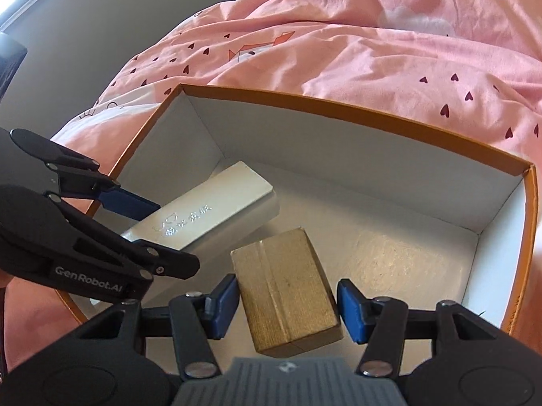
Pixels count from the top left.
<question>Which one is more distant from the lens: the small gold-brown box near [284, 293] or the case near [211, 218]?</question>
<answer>The case is the farther one.</answer>
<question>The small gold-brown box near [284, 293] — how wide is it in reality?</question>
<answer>Looks like 4.2 centimetres.</answer>
